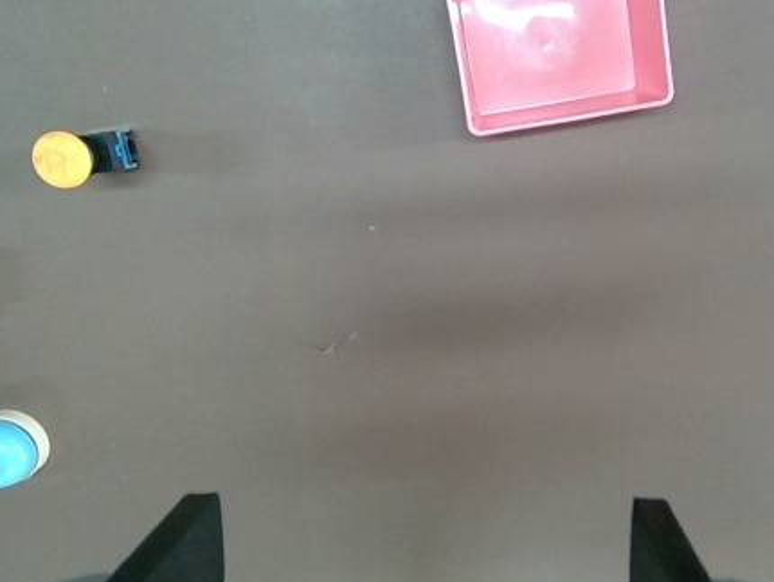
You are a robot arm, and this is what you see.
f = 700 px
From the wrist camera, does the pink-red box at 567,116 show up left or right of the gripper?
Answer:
right
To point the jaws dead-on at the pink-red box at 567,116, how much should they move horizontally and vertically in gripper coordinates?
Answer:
right by 79 millimetres, up by 126 millimetres
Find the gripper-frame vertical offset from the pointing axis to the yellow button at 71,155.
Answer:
up by 96 millimetres
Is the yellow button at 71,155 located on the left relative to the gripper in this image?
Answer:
yes
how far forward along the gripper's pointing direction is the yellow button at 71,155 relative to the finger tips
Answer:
323 millimetres
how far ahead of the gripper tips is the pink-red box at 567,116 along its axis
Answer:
369 millimetres
